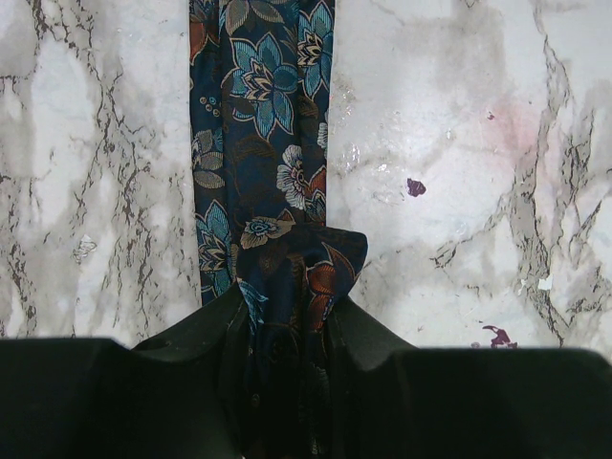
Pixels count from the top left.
For the surface at [435, 211] and the surface at [233, 314], which is farther from the camera?
A: the surface at [233, 314]
B: the surface at [435, 211]
-> B
For the surface at [286, 319] and the surface at [143, 272], which is farther from the camera?
A: the surface at [143, 272]
B: the surface at [286, 319]
-> A
For the surface at [358, 299] and the surface at [43, 411], which is farther from the camera?
A: the surface at [43, 411]
B: the surface at [358, 299]
-> B
Give me the range from the camera to the surface at [582, 329].
A: 0.174 m
B: 0.294 m
C: 0.103 m
-> A
